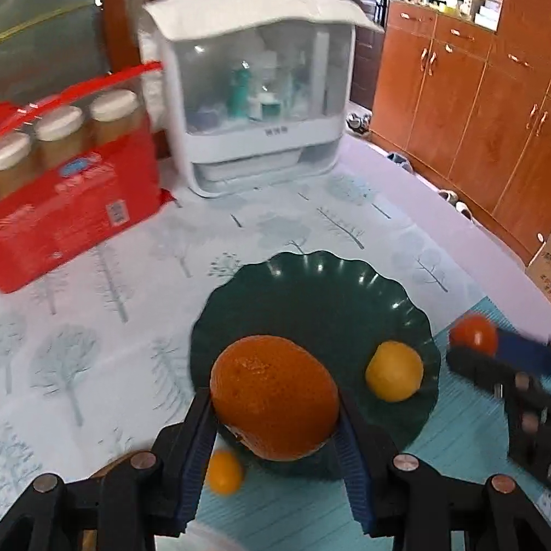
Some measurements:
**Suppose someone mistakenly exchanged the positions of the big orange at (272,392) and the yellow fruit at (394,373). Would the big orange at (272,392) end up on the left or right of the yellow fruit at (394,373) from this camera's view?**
Right.

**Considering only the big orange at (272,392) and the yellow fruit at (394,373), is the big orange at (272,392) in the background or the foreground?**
The foreground.

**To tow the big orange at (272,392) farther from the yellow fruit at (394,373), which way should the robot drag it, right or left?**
Left.

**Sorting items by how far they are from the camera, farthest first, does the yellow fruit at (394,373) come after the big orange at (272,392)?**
No.

